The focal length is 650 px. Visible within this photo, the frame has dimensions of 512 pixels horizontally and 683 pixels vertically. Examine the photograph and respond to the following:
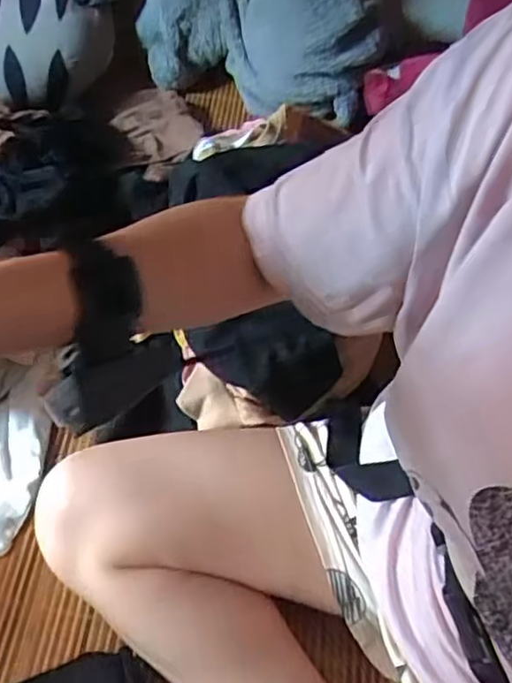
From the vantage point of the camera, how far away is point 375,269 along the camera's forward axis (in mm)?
348

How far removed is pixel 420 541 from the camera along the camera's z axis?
47.1cm

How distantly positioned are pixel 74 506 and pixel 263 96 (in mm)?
676

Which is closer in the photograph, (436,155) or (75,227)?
(436,155)

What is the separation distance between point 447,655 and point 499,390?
0.239 meters

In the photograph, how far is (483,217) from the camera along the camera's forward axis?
0.941 ft

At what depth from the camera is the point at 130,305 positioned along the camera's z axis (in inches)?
13.40

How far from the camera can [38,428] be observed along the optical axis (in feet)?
2.287

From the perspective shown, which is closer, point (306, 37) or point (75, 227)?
point (75, 227)

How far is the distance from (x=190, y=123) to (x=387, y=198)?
2.249ft

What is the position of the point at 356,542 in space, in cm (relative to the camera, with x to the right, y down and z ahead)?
(8.2, 16.5, 56.1)

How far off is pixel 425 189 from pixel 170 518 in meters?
0.361

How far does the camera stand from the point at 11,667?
1.922ft

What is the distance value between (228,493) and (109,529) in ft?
0.342

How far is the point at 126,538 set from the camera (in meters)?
0.540

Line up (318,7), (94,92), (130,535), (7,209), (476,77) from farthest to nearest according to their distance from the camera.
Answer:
(94,92) > (318,7) > (7,209) > (130,535) > (476,77)

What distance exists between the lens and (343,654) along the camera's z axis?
2.009ft

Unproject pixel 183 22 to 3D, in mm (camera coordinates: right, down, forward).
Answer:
(-112, -494, 965)

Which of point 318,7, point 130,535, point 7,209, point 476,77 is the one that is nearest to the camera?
point 476,77

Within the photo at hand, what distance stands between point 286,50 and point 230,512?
66.9cm

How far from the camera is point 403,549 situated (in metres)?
0.501

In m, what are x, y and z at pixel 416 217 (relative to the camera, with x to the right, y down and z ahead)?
(0.076, -0.060, 0.314)

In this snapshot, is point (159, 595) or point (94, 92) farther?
point (94, 92)
